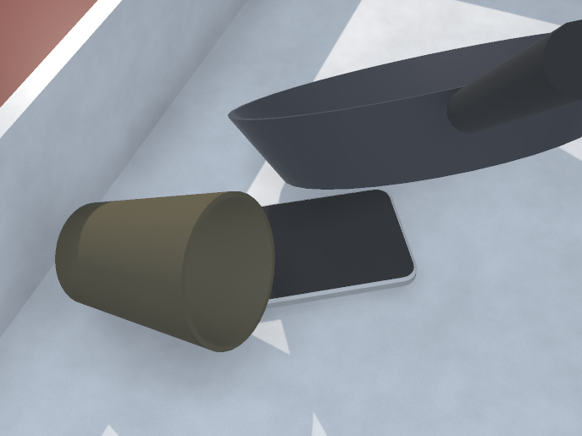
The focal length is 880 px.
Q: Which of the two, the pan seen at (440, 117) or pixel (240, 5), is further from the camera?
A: pixel (240, 5)
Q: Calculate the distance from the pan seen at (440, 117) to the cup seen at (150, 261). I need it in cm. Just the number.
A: 16.1
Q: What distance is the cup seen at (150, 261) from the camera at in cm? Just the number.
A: 44.8
